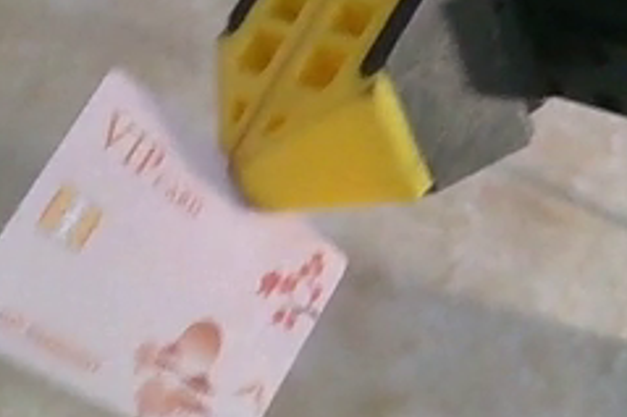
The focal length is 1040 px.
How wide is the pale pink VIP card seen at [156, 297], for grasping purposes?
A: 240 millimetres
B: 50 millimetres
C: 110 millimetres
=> B
